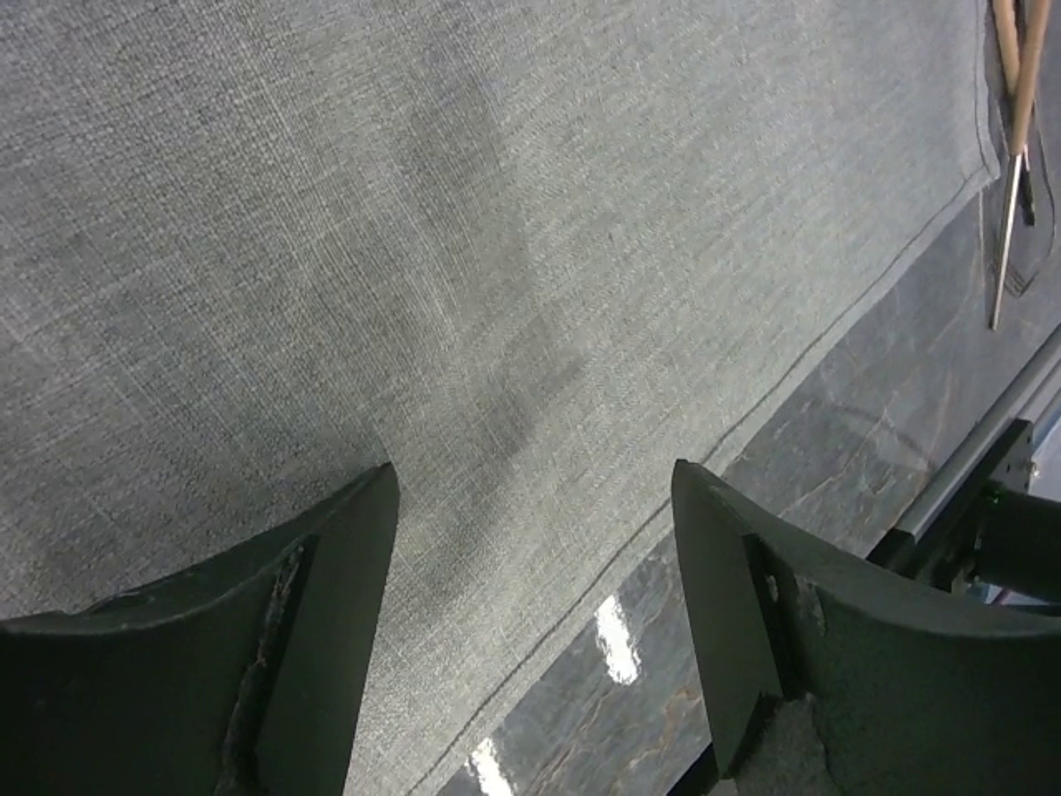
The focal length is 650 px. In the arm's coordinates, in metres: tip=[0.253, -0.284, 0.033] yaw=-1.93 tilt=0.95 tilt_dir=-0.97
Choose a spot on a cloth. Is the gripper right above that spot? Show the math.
Cloth: at (524, 252)
Spot straight below the gripper: (472, 461)
Offset right in the image ≈ 0.015 m
Offset up in the image ≈ 0.053 m
Image right, in the arm's axes = (cos(yaw), sin(yaw)) = (cos(-1.93), sin(-1.93)) = (-0.352, -0.936)
Image up, in the arm's axes = (-sin(yaw), cos(yaw)) = (0.936, -0.352)
Move = offset right · image right + offset up · image up = 0.015 · (-0.352, -0.936) + 0.053 · (0.936, -0.352) = (0.044, -0.033) m
Goal = tip + move = (0.253, -0.284) + (0.044, -0.033) = (0.297, -0.317) m
Distance to move = √(0.044² + (-0.033)²) = 0.055 m
Lined up (within 0.02 m)? 0.055 ≥ 0.02, so no
